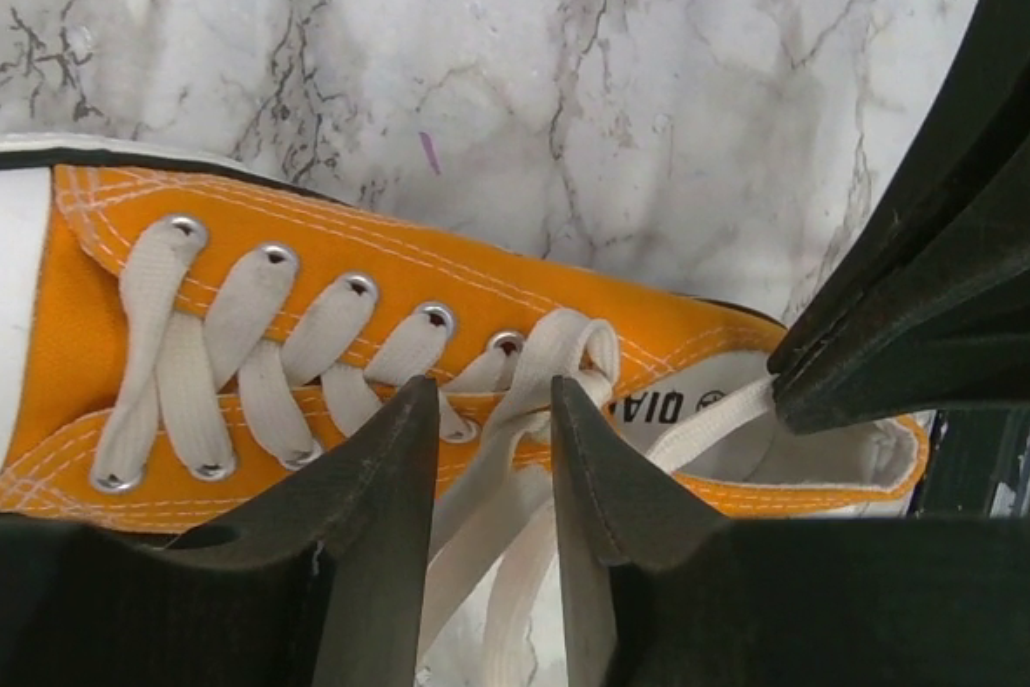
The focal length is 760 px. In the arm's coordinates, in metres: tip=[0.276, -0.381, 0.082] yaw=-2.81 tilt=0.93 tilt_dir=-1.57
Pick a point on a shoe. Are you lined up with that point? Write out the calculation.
Shoe: at (100, 323)
Going straight down, the gripper lands at: (479, 389)
Offset right in the picture ≈ -0.069 m
Offset up in the picture ≈ 0.014 m
Picture right, in the arm's axes = (cos(yaw), sin(yaw)) = (cos(-2.81), sin(-2.81)) = (-0.946, -0.326)
Picture up, in the arm's axes = (-sin(yaw), cos(yaw)) = (0.326, -0.946)
Move = offset right · picture right + offset up · picture up = -0.069 · (-0.946, -0.326) + 0.014 · (0.326, -0.946) = (0.070, 0.009) m
New position = tip + move = (0.276, -0.381) + (0.070, 0.009) = (0.346, -0.372) m
Distance to move = √(0.070² + 0.009²) = 0.071 m
Lined up (within 0.02 m)? 0.071 ≥ 0.02, so no
